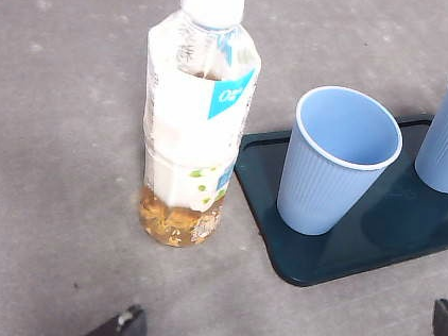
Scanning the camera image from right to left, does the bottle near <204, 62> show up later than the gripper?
Yes.
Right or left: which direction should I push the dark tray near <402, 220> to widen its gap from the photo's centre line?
Right.
